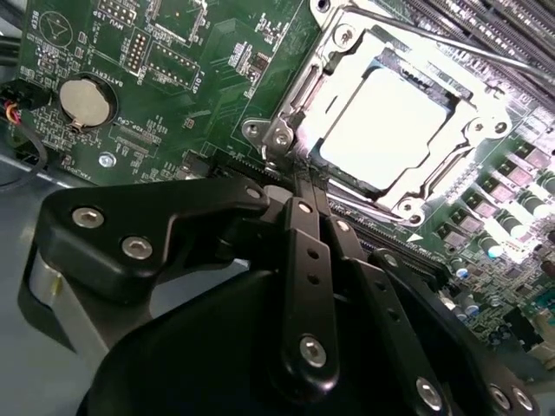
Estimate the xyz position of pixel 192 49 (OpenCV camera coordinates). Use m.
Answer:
(-0.033, -0.062, 0.135)

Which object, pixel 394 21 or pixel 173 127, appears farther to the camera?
pixel 173 127

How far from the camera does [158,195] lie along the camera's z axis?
0.090 m

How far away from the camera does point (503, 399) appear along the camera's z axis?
0.074 m

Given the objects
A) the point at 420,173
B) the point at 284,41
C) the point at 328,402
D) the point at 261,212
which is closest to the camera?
the point at 328,402

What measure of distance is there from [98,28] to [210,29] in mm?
43

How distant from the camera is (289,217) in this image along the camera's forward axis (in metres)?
0.109

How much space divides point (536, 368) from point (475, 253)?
0.266ft

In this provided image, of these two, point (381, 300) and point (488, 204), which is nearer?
point (381, 300)

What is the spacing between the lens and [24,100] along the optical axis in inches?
5.24

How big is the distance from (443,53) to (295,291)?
0.115 metres

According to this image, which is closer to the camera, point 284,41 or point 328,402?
point 328,402

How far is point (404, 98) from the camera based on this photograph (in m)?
0.137

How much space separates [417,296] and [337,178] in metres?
0.072

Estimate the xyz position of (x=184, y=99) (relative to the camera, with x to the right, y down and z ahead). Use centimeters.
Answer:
(-3.9, -4.5, 14.5)

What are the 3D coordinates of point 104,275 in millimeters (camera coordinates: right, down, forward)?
(-34, 14, 67)

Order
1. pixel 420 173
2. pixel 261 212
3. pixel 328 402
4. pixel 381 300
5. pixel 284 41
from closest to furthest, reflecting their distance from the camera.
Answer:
pixel 328 402 → pixel 381 300 → pixel 261 212 → pixel 284 41 → pixel 420 173

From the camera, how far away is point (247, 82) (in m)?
0.142

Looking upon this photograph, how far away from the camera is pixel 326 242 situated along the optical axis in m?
0.116

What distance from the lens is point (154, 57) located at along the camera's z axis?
137mm

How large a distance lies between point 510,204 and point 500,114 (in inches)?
2.00

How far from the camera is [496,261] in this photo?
19.0 cm

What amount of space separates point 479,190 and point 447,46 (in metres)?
0.072
